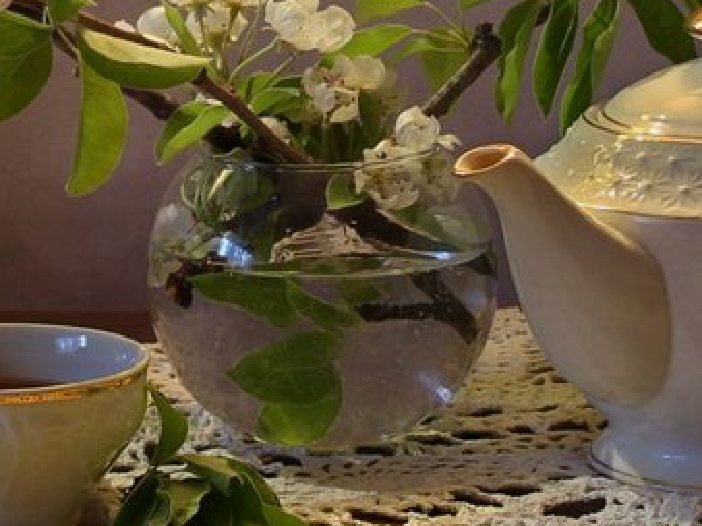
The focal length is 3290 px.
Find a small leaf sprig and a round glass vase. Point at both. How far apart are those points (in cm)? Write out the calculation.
Small leaf sprig: at (203, 502), depth: about 122.7 cm
Round glass vase: at (322, 295), depth: about 131.9 cm
Offset in the image plane: about 8.0 cm
Depth offset = 131.9 - 122.7 = 9.2 cm
Total distance = sqrt(offset in the image plane^2 + depth offset^2) = sqrt(8.0^2 + 9.2^2) = 12.2 cm
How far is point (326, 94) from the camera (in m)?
1.35
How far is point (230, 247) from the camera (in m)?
1.33
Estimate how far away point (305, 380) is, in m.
1.32
